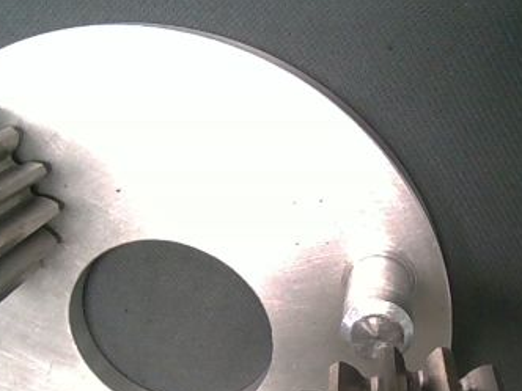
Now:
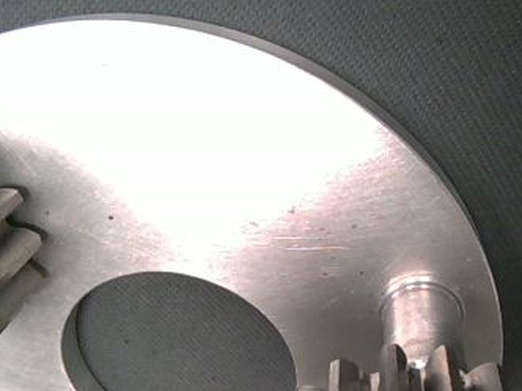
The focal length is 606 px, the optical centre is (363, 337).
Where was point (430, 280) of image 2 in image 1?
[386, 249]
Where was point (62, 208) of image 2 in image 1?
[78, 181]
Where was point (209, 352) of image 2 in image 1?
[198, 320]
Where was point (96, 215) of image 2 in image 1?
[106, 188]
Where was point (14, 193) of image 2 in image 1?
[40, 166]
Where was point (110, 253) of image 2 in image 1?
[116, 222]
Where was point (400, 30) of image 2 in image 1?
[358, 39]
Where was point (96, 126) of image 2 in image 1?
[110, 111]
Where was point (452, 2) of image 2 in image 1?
[399, 17]
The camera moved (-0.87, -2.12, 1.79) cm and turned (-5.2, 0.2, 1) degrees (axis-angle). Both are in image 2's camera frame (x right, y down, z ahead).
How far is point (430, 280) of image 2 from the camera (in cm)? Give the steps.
In image 1: (386, 249)
Lens distortion: small
Corrected for the turn = (386, 249) rotated by (5.2, -0.2, -1) degrees = (382, 192)
Parallax in y = 192 - 280 = -88 px
Pixels from centre = 192 - 337 = -145 px
Depth = (focal length * move down - pixels from centre * move ahead) / parallax = (606 * (-2.12) - (-145) * 1.79) / (-88) = (-1284.72 - (-259.55)) / (-88) = -1025.17 / (-88) = 11.6 cm
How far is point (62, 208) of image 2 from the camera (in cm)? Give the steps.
In image 1: (78, 181)
Lens distortion: small
Corrected for the turn = (78, 181) rotated by (5.2, -0.2, -1) degrees = (64, 126)
Parallax in y = 126 - 208 = -82 px
Pixels from centre = 126 - 337 = -211 px
Depth = (focal length * move down - pixels from centre * move ahead) / parallax = (606 * (-2.12) - (-211) * 1.79) / (-82) = (-1284.72 - (-377.69)) / (-82) = -907.03 / (-82) = 11.1 cm
